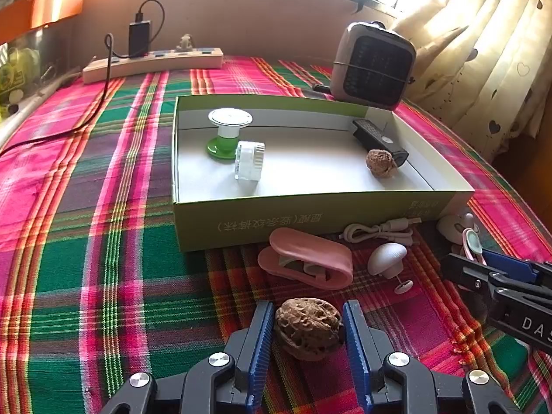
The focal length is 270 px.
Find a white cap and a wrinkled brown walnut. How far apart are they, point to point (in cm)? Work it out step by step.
White cap: pixel (248, 152), depth ~ 16.7 cm
Wrinkled brown walnut: pixel (308, 329), depth ~ 10.1 cm
Offset in the image plane ~ 10.0 cm
Depth offset = 16.7 - 10.1 = 6.6 cm
Total distance = sqrt(offset in the image plane**2 + depth offset**2) = sqrt(10.0**2 + 6.6**2) = 12.0 cm
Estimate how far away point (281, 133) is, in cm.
24.5
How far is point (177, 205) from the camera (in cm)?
10.9
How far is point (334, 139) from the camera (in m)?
0.262
